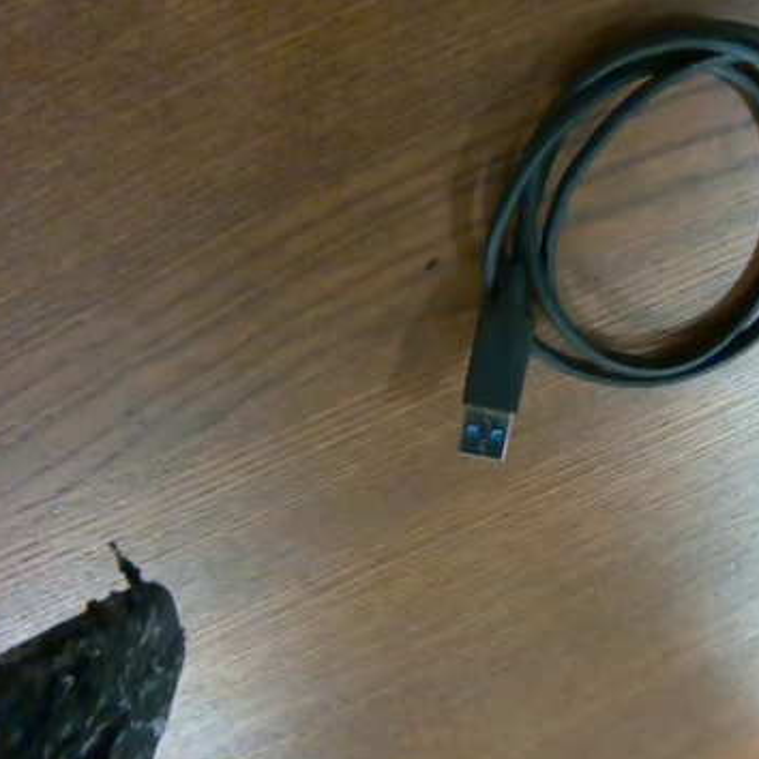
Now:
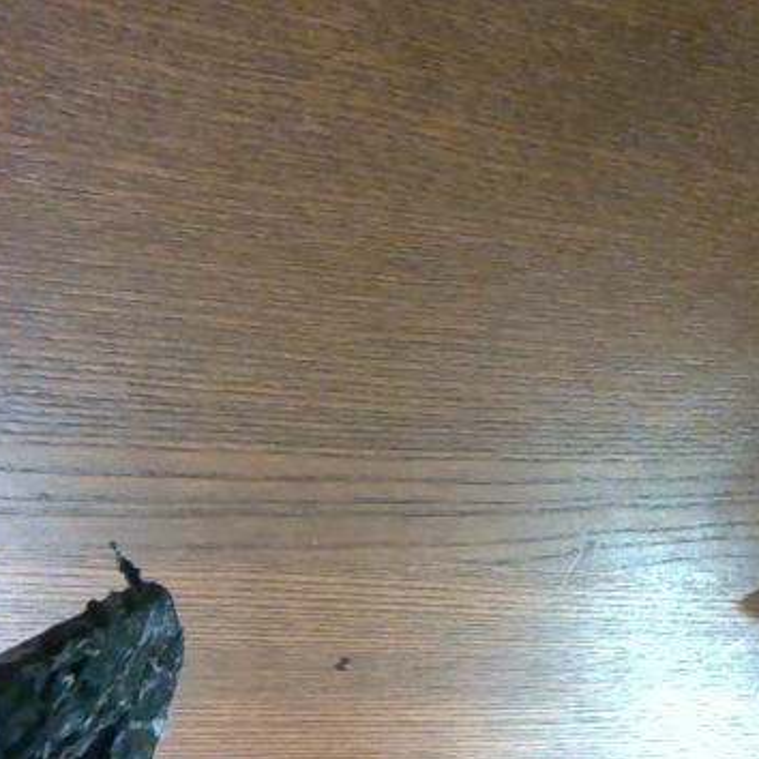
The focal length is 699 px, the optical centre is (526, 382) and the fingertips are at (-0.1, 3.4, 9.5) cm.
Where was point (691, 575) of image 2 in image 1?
[296, 393]
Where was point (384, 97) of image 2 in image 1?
out of view
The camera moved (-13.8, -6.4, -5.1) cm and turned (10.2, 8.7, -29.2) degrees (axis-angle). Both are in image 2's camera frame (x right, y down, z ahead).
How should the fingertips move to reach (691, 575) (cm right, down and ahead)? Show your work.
Same point in image 1: (296, 393)
Lens distortion: small
Without the rotation = (296, 393) rotated by (-10.2, -8.7, 29.2) degrees = (169, 368)
Parallax in x = 169 - 691 = -522 px
Pixels from centre = 169 - 526 = -357 px
Depth = (focal length * move right - pixels from centre * move ahead) / parallax = (699 * (-13.8) - (-357) * (-5.1)) / (-522) = (-9646.2 - 1820.7) / (-522) = -11466.9 / (-522) = 22.0 cm
Right of the camera = (x - centre x) * depth / focal length = (691 - 526) * 22.0 / 699 = 5.2 cm
Down from the camera = (y - centre y) * depth / focal length = (575 - 382) * 22.0 / 699 = 6.1 cm
From the fingertips = (right, down, depth) - fingertips = (5.2, 6.1, 22.0) - (-0.1, 3.4, 9.5) = (5.3, 2.7, 12.5) cm
Between the fingers? no
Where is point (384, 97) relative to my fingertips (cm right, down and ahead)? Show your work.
Same point in image 1: out of view, so can't triangulate
Depth by eye: about 15.2 cm
Right of the camera = (x - centre x) * depth / focal length = (384 - 526) * 15.2 / 699 = -3.1 cm
Down from the camera = (y - centre y) * depth / focal length = (97 - 382) * 15.2 / 699 = -6.2 cm
From the fingertips = (right, down, depth) - fingertips = (-3.1, -6.2, 15.2) - (-0.1, 3.4, 9.5) = (-3.0, -9.6, 5.7) cm
Between the fingers? no
